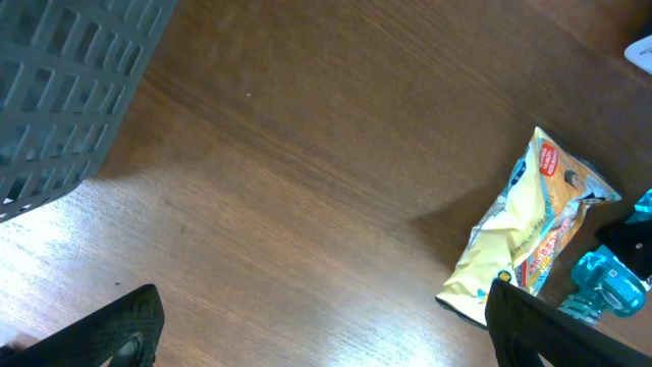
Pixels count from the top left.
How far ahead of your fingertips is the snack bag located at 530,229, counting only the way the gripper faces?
19.7cm

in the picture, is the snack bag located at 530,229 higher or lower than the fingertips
higher

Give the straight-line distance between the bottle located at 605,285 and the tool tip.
38.4cm

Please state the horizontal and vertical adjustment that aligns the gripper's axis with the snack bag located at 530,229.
right 19.8cm, down 10.8cm

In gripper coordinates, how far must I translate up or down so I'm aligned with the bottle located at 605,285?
down 17.1cm

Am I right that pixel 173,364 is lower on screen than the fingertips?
yes

